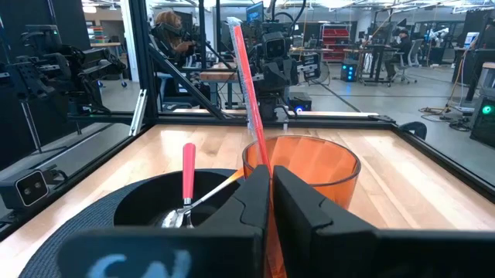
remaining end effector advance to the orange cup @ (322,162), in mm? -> 108 millimetres
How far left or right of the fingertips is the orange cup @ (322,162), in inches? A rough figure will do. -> right: 2 inches
